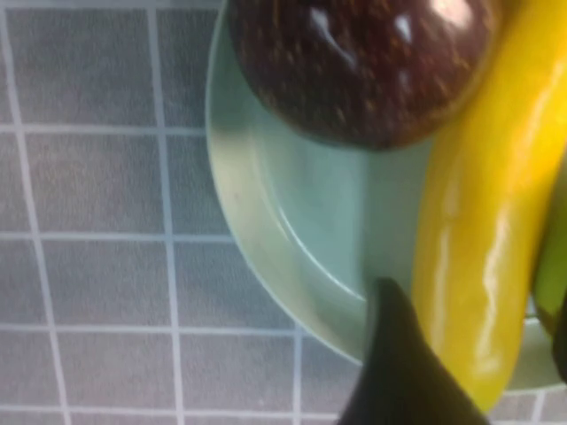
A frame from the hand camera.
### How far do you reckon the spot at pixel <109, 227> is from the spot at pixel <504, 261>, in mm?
approx. 134 millimeters

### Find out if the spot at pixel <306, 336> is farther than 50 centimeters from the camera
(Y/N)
N

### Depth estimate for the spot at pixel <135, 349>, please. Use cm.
approx. 21.4 centimeters

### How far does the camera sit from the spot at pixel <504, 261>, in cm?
approx. 15.4 centimeters

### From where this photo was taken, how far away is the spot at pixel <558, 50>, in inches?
approx. 5.4 inches

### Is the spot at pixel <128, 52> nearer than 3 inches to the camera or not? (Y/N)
N

